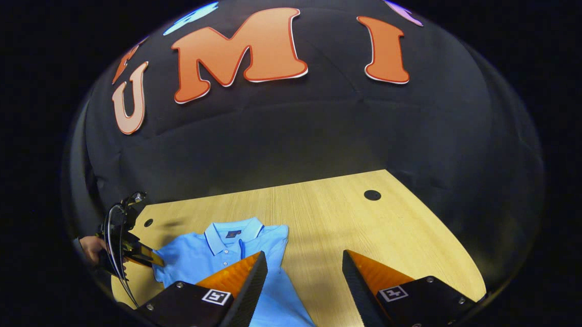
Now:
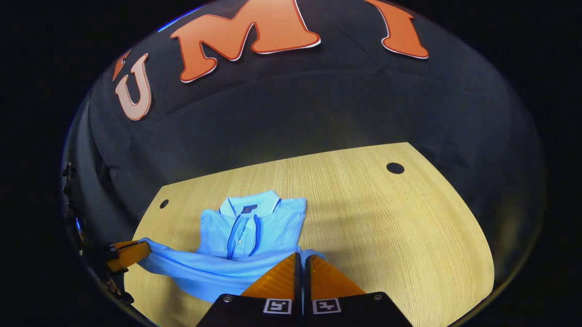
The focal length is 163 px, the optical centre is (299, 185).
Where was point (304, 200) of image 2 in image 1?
[286, 227]
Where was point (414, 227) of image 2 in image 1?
[392, 248]
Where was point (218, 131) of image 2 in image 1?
[205, 156]
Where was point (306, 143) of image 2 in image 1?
[288, 172]
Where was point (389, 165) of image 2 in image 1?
[366, 192]
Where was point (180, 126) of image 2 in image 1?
[169, 147]
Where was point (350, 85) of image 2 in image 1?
[331, 116]
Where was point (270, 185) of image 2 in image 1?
[253, 212]
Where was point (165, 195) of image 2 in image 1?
[150, 214]
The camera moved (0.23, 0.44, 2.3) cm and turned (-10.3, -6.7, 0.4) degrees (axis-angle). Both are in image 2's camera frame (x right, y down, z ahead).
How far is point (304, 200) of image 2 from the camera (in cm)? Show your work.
Same point in image 1: (286, 227)
Lens distortion: too large to triangulate
Estimated depth ~ 36.6 cm
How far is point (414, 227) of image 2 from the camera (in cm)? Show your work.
Same point in image 1: (392, 248)
Lens distortion: too large to triangulate
Estimated depth ~ 25.8 cm
